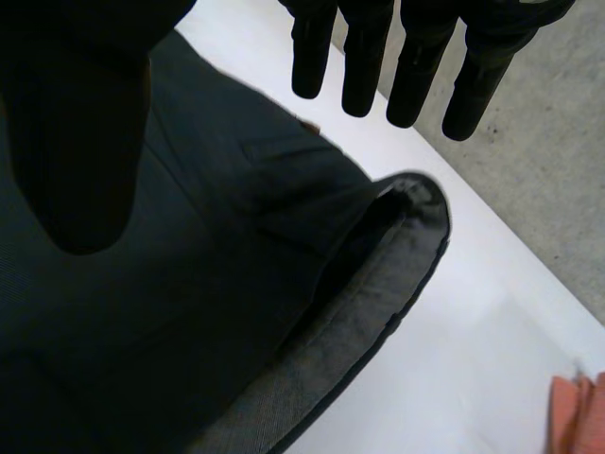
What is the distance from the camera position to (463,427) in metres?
0.232

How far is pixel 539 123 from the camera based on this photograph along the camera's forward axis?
19.32 inches

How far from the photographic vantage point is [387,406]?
21.1 cm

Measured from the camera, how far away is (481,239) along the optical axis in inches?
17.61

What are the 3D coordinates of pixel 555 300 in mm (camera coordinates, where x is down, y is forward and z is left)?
(95, 459, -319)

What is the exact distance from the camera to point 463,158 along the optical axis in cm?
56.0

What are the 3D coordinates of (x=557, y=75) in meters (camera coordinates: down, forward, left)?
(-0.189, 0.467, -0.327)

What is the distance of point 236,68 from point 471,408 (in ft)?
1.168

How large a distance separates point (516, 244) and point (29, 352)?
1.800 feet

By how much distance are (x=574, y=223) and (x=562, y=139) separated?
0.370 feet

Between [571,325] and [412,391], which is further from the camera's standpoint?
[571,325]

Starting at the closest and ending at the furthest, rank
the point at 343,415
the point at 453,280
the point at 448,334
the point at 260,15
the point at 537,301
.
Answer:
the point at 343,415 < the point at 448,334 < the point at 453,280 < the point at 537,301 < the point at 260,15

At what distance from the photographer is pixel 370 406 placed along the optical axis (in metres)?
0.204

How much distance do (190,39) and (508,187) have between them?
45.9 cm

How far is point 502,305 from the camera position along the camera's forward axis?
0.366m

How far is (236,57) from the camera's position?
39.3 centimetres

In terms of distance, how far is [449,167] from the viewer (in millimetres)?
564

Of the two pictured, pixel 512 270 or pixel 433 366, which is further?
pixel 512 270

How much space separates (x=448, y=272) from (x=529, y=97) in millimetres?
307

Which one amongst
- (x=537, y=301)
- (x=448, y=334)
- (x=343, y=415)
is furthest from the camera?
(x=537, y=301)

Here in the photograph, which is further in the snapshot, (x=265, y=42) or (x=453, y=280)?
(x=265, y=42)

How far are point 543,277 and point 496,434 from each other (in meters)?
0.315

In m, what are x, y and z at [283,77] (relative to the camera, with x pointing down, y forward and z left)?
(-0.168, 0.425, 0.018)
